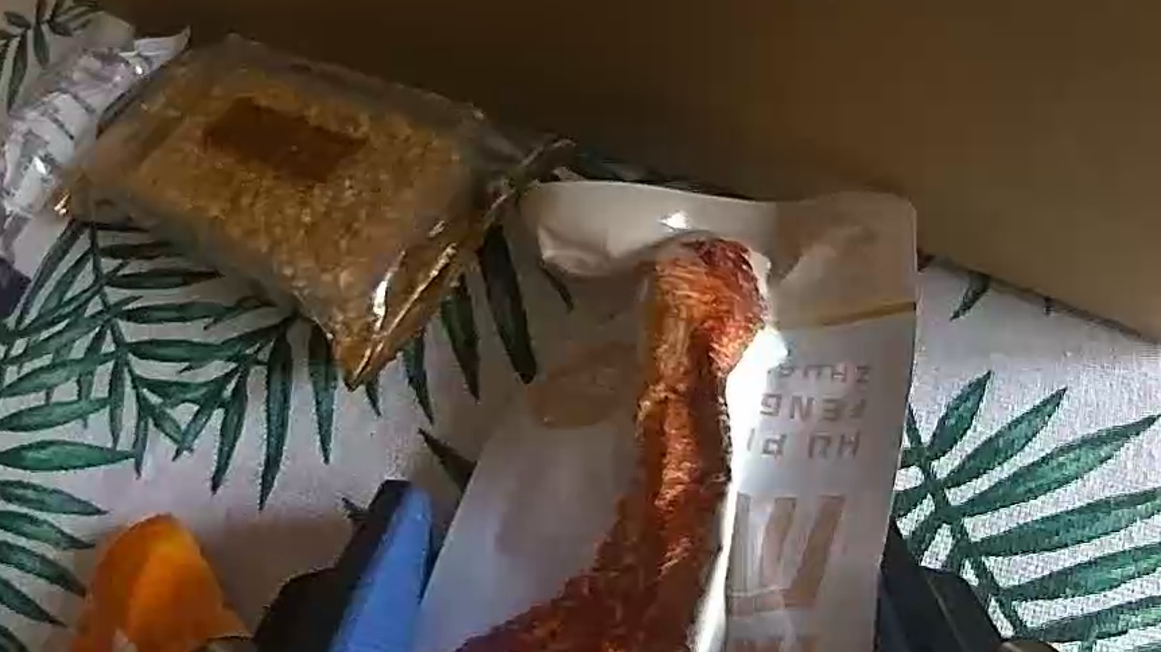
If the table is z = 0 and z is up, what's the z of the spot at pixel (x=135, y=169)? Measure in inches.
Its height is 0.7 inches.
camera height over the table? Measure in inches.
It's 4.9 inches up.
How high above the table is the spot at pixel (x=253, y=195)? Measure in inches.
Its height is 0.7 inches.
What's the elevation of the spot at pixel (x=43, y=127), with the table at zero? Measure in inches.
It's 0.7 inches up.
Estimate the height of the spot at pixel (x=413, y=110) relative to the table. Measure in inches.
Its height is 0.8 inches.
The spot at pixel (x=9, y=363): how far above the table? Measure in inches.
Its height is 0.0 inches.
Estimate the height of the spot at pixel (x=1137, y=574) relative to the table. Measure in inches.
It's 0.0 inches up.
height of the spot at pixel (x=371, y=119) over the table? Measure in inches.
Its height is 0.8 inches.
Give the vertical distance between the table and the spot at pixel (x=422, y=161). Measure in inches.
Its height is 0.8 inches.
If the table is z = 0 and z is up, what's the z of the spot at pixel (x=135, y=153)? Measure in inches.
Its height is 0.7 inches.
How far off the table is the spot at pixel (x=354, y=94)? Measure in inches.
Its height is 0.8 inches.
